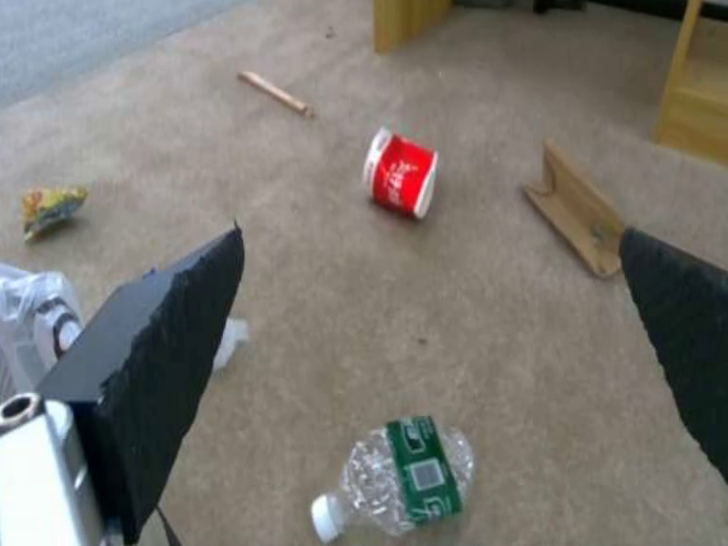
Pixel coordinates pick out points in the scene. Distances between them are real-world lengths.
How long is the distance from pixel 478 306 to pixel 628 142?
48.8 centimetres

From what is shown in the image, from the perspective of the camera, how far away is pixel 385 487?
1.475ft

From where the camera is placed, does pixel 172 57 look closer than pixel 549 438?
No

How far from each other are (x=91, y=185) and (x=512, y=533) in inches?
32.76

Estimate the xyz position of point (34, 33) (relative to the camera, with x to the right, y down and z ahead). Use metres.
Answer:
(-0.969, -0.531, 1.400)

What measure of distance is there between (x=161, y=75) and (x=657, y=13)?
139.7cm

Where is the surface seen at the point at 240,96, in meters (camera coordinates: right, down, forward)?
(-0.285, -0.309, 1.080)

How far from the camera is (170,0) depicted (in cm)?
155.5

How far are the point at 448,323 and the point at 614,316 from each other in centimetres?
22.8

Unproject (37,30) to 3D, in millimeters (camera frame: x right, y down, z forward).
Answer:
(-977, -548, 1422)

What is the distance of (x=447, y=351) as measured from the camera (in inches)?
23.43

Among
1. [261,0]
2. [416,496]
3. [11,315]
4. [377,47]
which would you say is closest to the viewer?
[11,315]

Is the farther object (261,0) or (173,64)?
(261,0)

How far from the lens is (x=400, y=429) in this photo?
0.482 metres

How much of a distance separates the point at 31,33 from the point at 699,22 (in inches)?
71.19

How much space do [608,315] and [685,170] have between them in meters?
0.370

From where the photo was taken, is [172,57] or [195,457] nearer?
[195,457]

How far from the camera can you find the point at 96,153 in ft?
3.112

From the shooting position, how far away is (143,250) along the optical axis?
2.481ft

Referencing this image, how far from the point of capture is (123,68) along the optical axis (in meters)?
1.208

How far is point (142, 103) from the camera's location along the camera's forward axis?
1079mm

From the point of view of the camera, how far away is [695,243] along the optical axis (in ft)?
2.250

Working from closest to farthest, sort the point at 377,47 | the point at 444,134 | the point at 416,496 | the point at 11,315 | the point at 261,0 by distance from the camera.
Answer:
the point at 11,315
the point at 416,496
the point at 444,134
the point at 377,47
the point at 261,0
